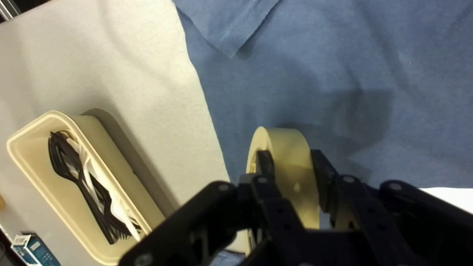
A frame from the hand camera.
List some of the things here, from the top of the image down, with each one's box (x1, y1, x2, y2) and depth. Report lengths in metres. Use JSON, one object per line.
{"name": "blue cloth", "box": [174, 0, 473, 187], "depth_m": 0.206}
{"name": "beige cloth", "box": [0, 0, 228, 266], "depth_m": 0.289}
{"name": "beige plastic container", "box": [7, 111, 164, 265], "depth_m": 0.349}
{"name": "black plastic fork", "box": [48, 132, 118, 244], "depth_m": 0.354}
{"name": "white plastic utensil", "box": [67, 138, 141, 241], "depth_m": 0.359}
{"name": "small blue box", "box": [11, 235, 61, 266], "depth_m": 0.548}

